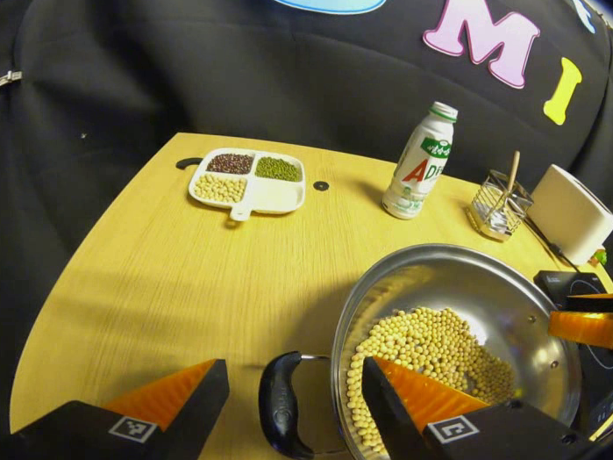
Estimate how far from the lens the beans at (436, 345) is.
Estimated at 23.8 cm.
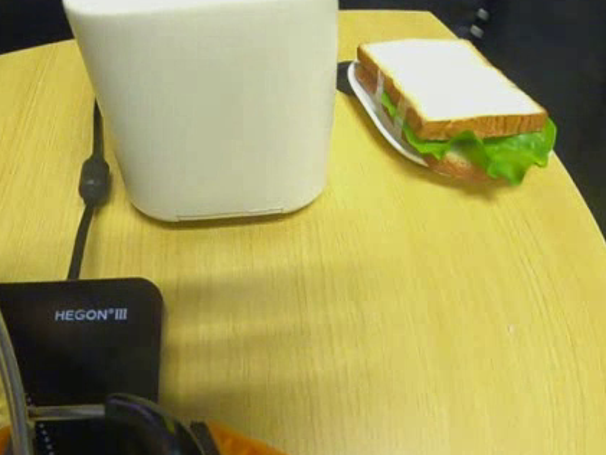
Estimate how far from the lens the cooktop at (77, 329) is.
Estimated at 17.7 cm.
